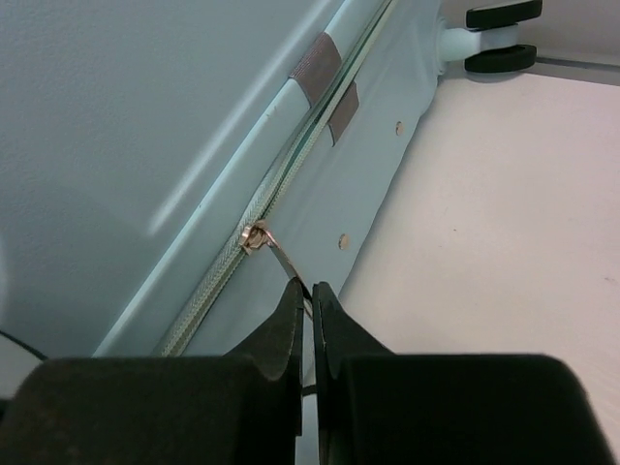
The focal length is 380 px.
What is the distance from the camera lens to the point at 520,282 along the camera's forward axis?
215 mm

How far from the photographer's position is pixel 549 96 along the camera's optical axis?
28.5cm

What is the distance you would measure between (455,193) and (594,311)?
0.368 feet

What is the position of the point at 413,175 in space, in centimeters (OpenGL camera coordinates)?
(7.5, 4.8, -29.6)

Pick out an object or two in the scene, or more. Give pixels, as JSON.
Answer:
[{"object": "slider", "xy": [254, 235]}]

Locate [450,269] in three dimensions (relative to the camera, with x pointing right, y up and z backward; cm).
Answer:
(8.3, -2.0, -23.7)

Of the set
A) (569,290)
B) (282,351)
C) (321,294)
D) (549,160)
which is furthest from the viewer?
(549,160)

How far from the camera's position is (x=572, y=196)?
23.1 cm

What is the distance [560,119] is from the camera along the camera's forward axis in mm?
268

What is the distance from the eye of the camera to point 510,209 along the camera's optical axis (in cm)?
24.4

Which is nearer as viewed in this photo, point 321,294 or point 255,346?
point 255,346

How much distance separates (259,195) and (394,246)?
0.474 ft

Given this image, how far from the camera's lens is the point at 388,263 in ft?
0.850

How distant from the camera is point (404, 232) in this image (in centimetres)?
26.8

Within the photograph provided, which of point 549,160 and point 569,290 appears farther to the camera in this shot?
point 549,160

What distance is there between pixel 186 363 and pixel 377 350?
5.8 cm

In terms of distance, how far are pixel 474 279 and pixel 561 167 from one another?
0.322 ft

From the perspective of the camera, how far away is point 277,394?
45mm
